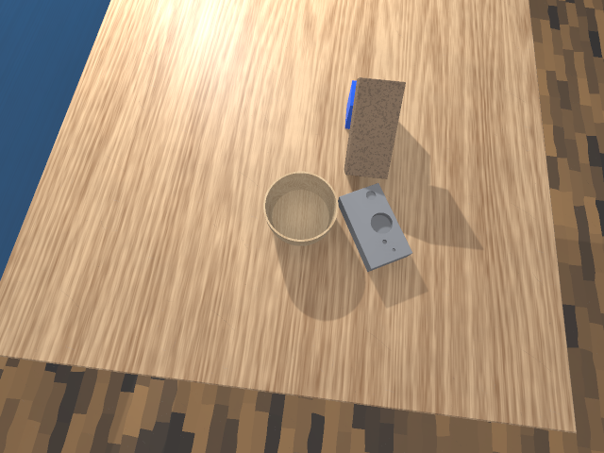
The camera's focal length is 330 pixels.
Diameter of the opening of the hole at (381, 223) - 3.1 centimeters
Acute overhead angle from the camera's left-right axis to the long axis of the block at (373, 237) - 69 deg
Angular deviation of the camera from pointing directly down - 17 deg
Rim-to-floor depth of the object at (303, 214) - 4.5 centimeters
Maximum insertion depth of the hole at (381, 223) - 1.0 centimeters
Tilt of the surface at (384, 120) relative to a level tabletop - 38 deg
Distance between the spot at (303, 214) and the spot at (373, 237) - 10.6 centimeters
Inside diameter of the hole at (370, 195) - 1.4 centimeters
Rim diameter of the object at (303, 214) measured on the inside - 9.5 centimeters
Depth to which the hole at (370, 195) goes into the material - 0.3 centimeters
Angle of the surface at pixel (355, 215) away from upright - 89 deg
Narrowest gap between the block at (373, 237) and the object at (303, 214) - 1.0 centimeters
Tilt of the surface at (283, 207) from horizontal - 0 deg
